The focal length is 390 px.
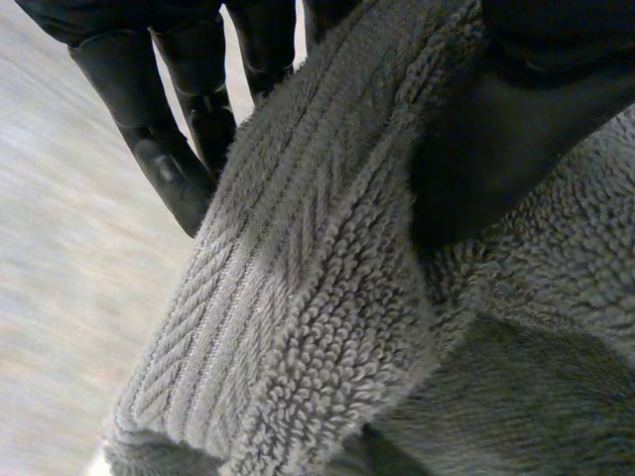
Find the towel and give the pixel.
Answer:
(299, 298)

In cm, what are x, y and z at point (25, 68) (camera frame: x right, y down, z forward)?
(-34.8, -20.5, 45.9)

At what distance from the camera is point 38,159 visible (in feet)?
1.532

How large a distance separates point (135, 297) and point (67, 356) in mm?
105

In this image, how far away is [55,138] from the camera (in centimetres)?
47.5

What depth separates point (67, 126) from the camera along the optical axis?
48.1 centimetres

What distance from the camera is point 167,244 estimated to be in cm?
54.4

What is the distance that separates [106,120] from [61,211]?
0.131m

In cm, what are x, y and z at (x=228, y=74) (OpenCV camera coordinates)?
(-13.4, -24.9, 57.9)

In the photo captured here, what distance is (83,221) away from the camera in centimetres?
49.2

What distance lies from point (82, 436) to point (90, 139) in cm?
38.3

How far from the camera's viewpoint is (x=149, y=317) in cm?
53.4

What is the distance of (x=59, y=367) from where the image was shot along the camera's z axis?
18.99 inches

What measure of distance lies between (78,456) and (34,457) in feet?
0.155

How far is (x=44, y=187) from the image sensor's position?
1.543 ft
